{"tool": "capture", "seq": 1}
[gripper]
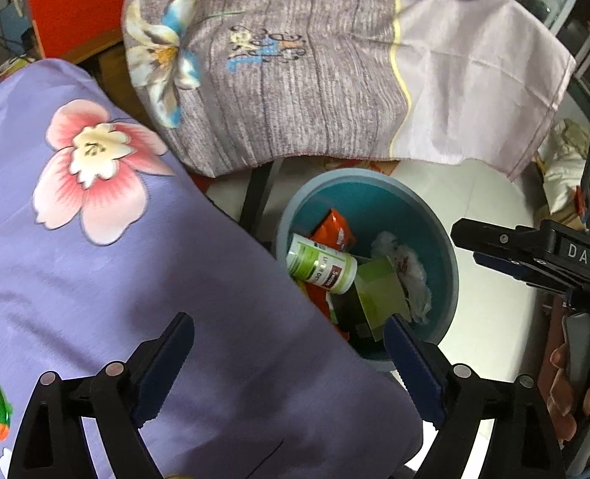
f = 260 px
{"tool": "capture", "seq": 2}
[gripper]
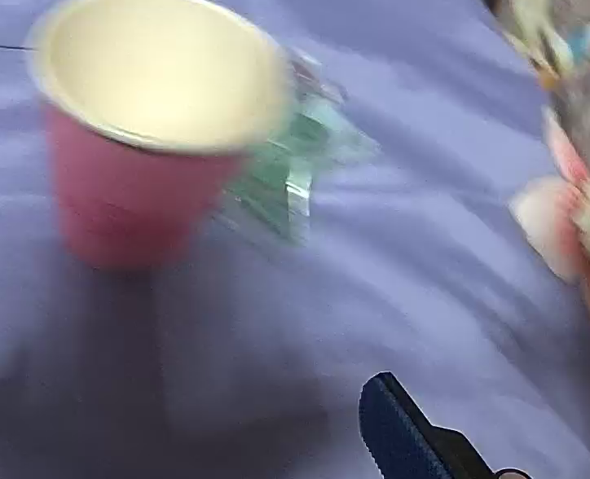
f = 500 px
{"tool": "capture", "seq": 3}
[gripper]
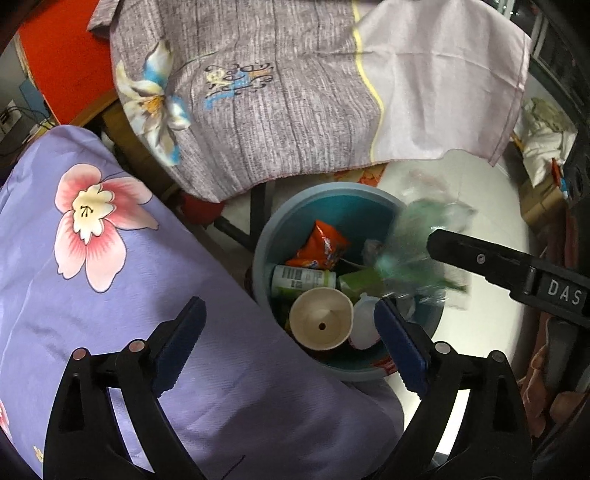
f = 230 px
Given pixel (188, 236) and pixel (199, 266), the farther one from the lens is pixel (188, 236).
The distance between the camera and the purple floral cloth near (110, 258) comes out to 14.8 cm.
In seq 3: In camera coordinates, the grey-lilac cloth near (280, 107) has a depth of 28.1 cm.
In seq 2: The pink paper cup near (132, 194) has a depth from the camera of 13.1 cm.
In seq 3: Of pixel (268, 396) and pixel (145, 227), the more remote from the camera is pixel (145, 227).
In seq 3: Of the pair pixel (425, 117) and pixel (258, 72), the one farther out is pixel (425, 117).
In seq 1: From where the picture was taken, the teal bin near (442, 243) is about 30.2 cm away.
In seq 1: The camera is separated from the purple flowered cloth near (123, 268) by 14.2 cm.
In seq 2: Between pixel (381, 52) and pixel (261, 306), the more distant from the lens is pixel (381, 52).
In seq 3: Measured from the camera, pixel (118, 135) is 35.0 cm away.
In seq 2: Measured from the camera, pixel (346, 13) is 31.5 cm away.
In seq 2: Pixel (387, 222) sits 24.8 cm from the camera.
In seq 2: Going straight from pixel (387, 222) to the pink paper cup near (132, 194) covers 14.9 cm.
